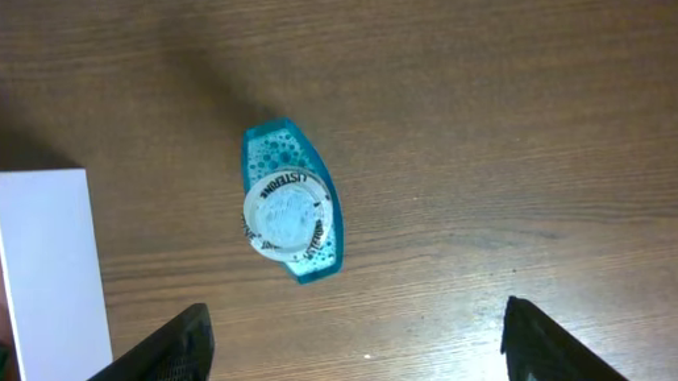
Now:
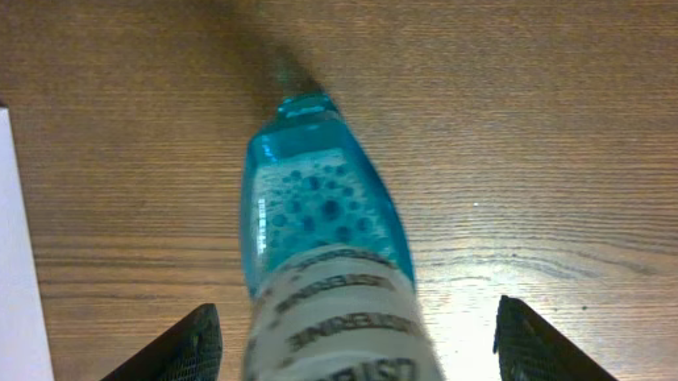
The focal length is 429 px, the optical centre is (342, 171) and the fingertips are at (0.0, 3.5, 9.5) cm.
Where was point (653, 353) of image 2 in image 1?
[578, 303]
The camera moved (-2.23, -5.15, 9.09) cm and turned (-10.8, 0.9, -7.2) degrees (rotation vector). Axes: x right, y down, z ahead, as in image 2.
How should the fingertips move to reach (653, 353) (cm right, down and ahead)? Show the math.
In image 1: (578, 303)
Lens distortion: small
With the camera's turn undone = (578, 303) rotated by (10.8, -0.9, 7.2) degrees = (547, 244)
Disparity in y = 244 − 353 = -109 px
Pixels from centre = 244 − 171 = 73 px
Depth = (focal length × move down − pixels from centre × move ahead) ÷ disparity = (429 × (-5.15) − 73 × 9.09) ÷ (-109) = (-2209.35 − 663.57) ÷ (-109) = -2872.92 ÷ (-109) = 26.4 cm
Right of the camera ≈ 19.5 cm
Down from the camera ≈ 11.3 cm
From the fingertips = (right, down, depth) − fingertips = (19.5, 11.3, 26.4) − (0.0, 3.5, 9.5) = (19.5, 7.8, 16.9) cm
Between the fingers? no
